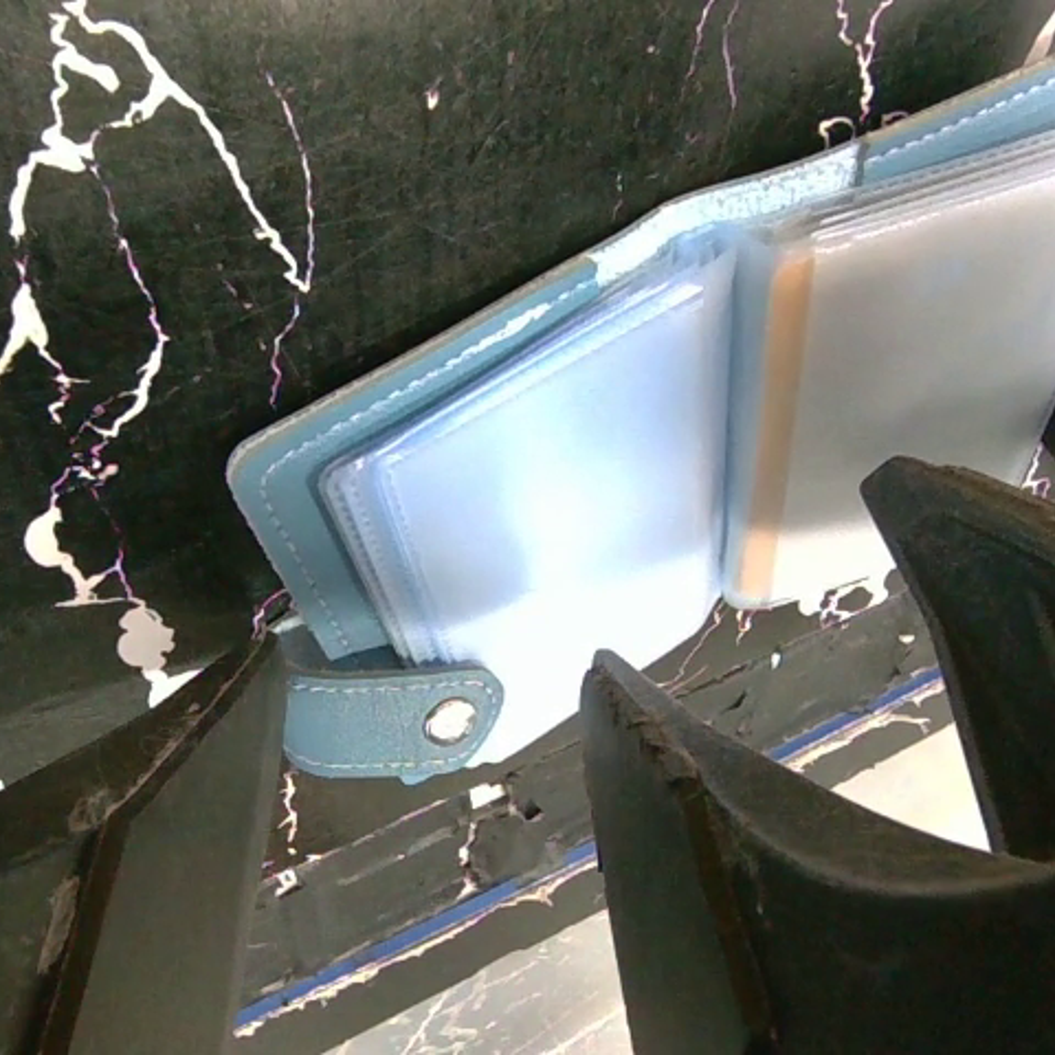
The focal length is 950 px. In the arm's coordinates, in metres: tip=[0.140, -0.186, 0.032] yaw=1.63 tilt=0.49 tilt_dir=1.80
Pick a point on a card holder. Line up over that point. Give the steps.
Card holder: pixel (513, 506)
Spot straight below the gripper: (412, 631)
Error right in the image ≈ 0.018 m
Error up in the image ≈ 0.018 m
Image right, in the arm's axes = (cos(yaw), sin(yaw)) = (cos(1.63), sin(1.63)) = (-0.059, 0.998)
Image up, in the arm's axes = (-sin(yaw), cos(yaw)) = (-0.998, -0.059)
Move = error right × image right + error up × image up = 0.018 × (-0.059, 0.998) + 0.018 × (-0.998, -0.059) = (-0.019, 0.017) m
Goal = tip + move = (0.140, -0.186) + (-0.019, 0.017) = (0.121, -0.169) m
Distance to move = √((-0.019)² + 0.017²) = 0.025 m
Lined up before the move (within 0.02 m)? 0.025 ≥ 0.02, so no
